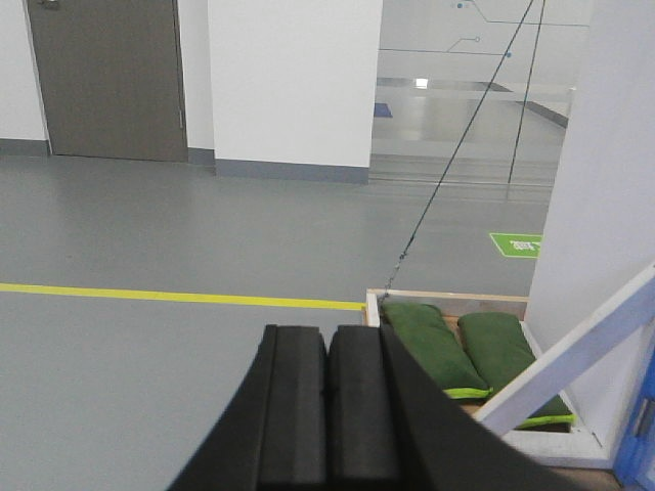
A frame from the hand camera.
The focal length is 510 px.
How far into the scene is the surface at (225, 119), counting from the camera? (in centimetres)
295.5 cm or so.
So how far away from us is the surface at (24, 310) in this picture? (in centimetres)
Roughly 169.2 cm.
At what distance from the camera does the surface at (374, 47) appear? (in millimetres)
Roughly 2765 mm from the viewpoint.
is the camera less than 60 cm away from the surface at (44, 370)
no
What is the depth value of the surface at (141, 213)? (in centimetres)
250.3 cm.
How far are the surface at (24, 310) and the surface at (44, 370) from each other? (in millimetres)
About 369 mm apart.
